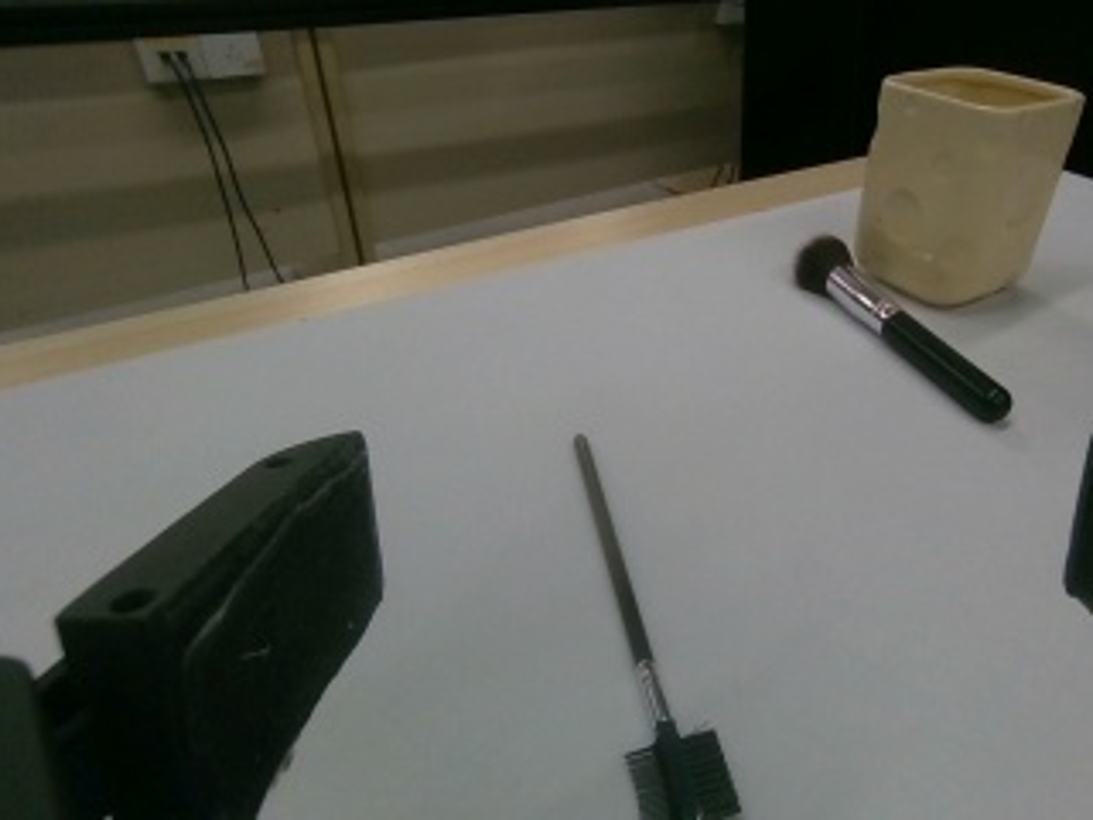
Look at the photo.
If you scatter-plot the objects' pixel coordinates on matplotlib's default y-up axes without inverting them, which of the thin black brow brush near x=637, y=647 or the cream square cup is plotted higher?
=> the thin black brow brush
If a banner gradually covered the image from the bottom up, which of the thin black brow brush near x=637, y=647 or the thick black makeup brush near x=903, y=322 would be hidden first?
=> the thin black brow brush
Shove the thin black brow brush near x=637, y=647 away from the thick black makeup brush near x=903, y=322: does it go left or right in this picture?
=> left
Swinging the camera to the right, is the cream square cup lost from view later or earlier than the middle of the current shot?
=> later
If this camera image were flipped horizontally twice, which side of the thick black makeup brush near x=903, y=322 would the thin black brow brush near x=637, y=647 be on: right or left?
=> left
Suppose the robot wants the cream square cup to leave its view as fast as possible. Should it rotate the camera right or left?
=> left
